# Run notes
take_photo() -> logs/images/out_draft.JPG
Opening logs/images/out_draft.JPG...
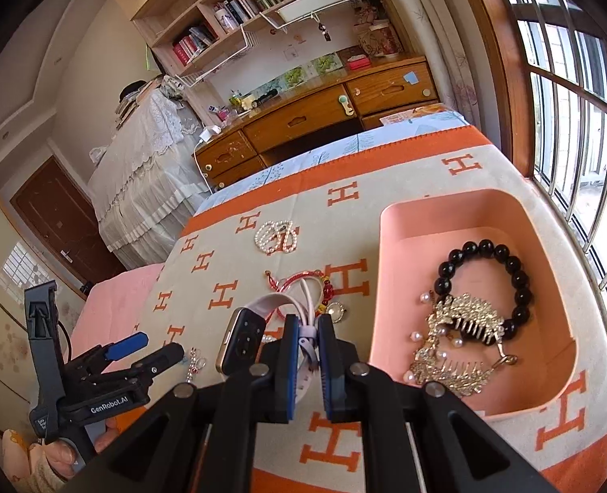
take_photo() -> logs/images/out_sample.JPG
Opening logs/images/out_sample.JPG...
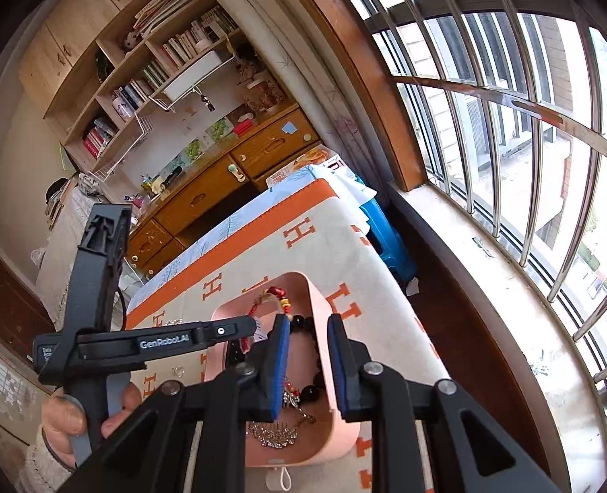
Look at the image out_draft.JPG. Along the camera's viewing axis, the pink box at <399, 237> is 9.0 inches out.
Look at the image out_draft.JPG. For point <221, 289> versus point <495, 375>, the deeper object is point <221, 289>.
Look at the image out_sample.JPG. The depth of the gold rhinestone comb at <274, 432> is 6.6 inches.
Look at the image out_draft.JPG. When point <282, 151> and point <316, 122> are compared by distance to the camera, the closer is point <316, 122>.
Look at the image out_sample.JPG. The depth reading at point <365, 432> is 5.6 inches.
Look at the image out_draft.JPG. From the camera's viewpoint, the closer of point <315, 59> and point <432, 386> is point <432, 386>.
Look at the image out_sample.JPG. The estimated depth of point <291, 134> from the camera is 35.8 inches.
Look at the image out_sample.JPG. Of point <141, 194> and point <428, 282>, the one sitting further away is point <141, 194>.
